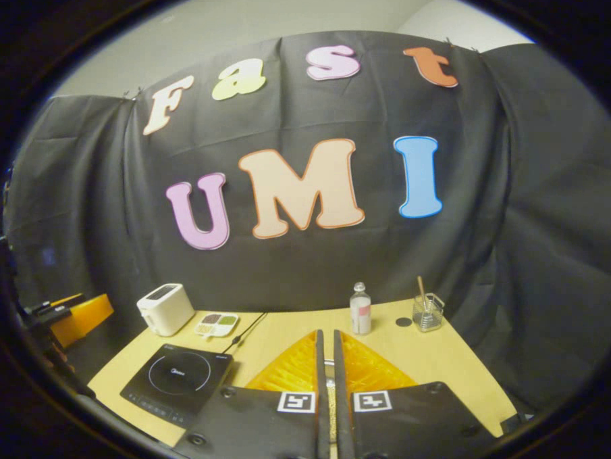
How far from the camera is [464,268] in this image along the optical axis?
64.8cm

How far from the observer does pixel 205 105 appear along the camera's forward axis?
0.620 meters

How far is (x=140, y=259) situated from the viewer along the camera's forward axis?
0.805 meters

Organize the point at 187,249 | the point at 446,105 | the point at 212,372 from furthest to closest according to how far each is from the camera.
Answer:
the point at 187,249, the point at 446,105, the point at 212,372

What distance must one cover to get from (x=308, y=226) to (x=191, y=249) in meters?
0.472

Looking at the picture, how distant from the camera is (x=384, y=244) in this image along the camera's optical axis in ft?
2.229

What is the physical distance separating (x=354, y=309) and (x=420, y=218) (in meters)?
0.396

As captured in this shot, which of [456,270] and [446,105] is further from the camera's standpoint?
[456,270]

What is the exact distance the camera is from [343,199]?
65.5 cm

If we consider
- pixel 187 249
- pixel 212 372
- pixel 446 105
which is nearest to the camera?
pixel 212 372

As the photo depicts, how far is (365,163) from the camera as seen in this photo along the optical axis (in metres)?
0.622

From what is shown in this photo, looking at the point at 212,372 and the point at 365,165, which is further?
the point at 365,165

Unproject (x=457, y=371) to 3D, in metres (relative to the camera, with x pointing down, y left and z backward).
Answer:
(0.380, -0.352, -0.307)

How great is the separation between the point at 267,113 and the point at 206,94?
297 mm

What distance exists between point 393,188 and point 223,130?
24.00 inches

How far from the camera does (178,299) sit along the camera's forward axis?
70.7 centimetres

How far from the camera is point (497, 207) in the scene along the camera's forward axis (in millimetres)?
562

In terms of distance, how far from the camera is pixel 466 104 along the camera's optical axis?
0.494 meters

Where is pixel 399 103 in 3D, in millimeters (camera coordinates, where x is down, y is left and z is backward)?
(-481, -295, -552)

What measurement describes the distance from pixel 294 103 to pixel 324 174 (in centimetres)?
29.9

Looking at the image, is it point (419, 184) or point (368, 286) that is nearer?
point (419, 184)

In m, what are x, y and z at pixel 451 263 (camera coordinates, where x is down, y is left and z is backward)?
(0.139, -0.535, -0.659)

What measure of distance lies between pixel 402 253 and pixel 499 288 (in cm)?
51.6
